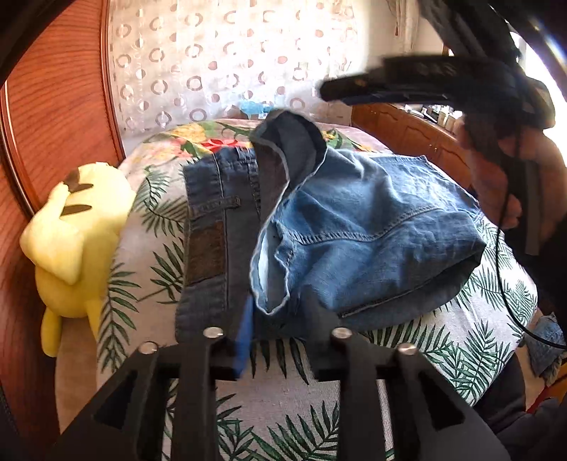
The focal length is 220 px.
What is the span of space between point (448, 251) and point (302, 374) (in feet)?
0.482

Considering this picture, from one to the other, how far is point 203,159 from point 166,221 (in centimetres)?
8.6

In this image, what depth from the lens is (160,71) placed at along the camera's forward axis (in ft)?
3.999

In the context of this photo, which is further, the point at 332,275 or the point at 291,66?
the point at 291,66

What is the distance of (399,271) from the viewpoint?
0.137m

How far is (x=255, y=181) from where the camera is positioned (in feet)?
0.749

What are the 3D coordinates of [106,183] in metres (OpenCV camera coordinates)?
(-0.397, -0.125, 0.385)

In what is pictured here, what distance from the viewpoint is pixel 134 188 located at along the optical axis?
23.38 inches

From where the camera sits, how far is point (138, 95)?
1305mm

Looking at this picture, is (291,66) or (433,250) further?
(291,66)

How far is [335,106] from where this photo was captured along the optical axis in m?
1.811

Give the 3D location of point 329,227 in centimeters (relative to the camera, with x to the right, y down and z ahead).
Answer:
(4.2, -0.8, 17.5)

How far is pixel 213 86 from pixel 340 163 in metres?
1.810

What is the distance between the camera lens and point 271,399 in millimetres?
120

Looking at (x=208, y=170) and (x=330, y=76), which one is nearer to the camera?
(x=208, y=170)

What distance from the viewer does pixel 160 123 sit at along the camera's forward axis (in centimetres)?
156.0

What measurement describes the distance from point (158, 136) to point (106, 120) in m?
0.332
